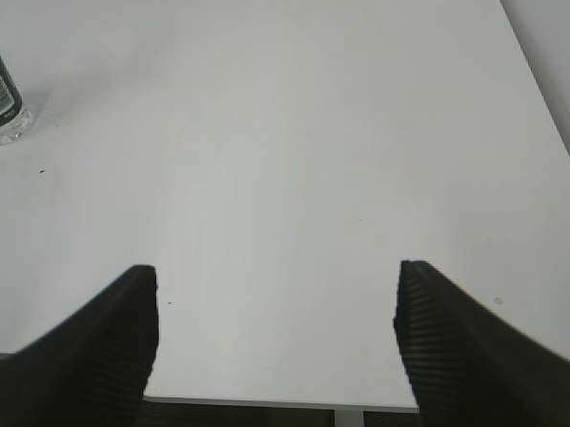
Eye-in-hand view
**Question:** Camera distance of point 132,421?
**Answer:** About 10.4 centimeters from the camera.

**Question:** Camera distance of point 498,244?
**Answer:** About 41.4 centimeters from the camera.

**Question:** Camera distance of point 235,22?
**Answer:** About 57.4 centimeters from the camera.

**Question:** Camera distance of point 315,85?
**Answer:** About 52.0 centimeters from the camera.

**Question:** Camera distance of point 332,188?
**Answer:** About 43.6 centimeters from the camera.

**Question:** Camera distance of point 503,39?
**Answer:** About 60.5 centimeters from the camera.

